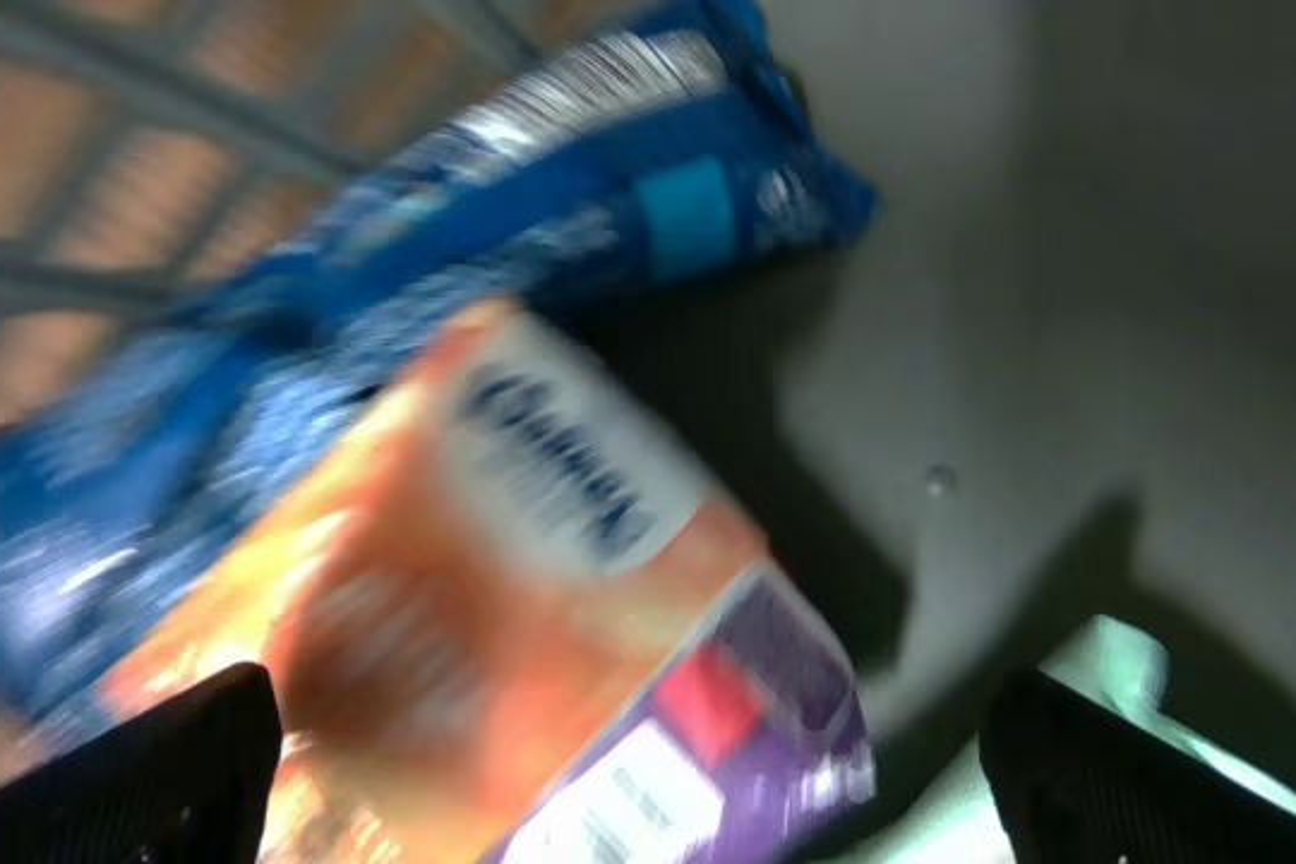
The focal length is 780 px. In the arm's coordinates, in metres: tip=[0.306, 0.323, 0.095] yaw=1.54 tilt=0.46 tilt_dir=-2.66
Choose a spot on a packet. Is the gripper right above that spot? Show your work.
Packet: at (562, 680)
Where the gripper would land: (632, 683)
Offset right in the image ~ -0.009 m
Offset up in the image ~ 0.000 m
Image right, in the arm's axes = (cos(yaw), sin(yaw)) = (cos(1.54), sin(1.54)) = (0.031, 1.000)
Image up, in the arm's axes = (-sin(yaw), cos(yaw)) = (-1.000, 0.031)
Move = offset right * image right + offset up * image up = -0.009 * (0.031, 1.000) + 0.000 * (-1.000, 0.031) = (0.000, -0.009) m
Goal = tip + move = (0.306, 0.323) + (0.000, -0.009) = (0.306, 0.314) m
Distance to move = sqrt(0.000**2 + (-0.009)**2) = 0.009 m
Lined up (within 0.02 m)? 0.009 < 0.02, so yes
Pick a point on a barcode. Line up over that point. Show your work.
Barcode: at (622, 75)
Where the gripper would land: (632, 683)
Offset right in the image ~ -0.010 m
Offset up in the image ~ 0.091 m
Image right, in the arm's axes = (cos(yaw), sin(yaw)) = (cos(1.54), sin(1.54)) = (0.031, 1.000)
Image up, in the arm's axes = (-sin(yaw), cos(yaw)) = (-1.000, 0.031)
Move = offset right * image right + offset up * image up = -0.010 * (0.031, 1.000) + 0.091 * (-1.000, 0.031) = (-0.091, -0.007) m
Goal = tip + move = (0.306, 0.323) + (-0.091, -0.007) = (0.215, 0.316) m
Distance to move = sqrt((-0.091)**2 + (-0.007)**2) = 0.091 m
Lined up already (within 0.02 m)? 0.091 >= 0.02, so no
